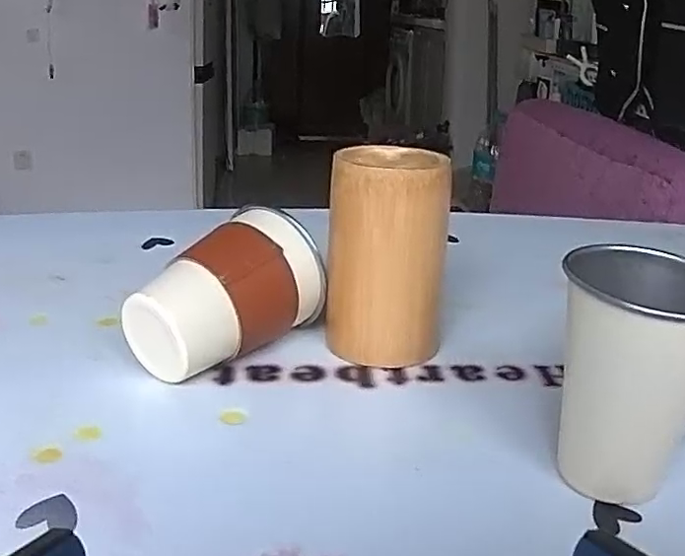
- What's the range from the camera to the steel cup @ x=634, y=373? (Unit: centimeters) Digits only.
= 28.0
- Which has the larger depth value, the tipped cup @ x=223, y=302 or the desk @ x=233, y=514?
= tipped cup
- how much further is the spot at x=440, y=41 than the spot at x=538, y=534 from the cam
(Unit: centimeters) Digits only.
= 311.0
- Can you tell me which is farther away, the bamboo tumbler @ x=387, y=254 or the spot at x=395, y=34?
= spot at x=395, y=34
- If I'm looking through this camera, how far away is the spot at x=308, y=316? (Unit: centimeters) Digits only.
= 44.6
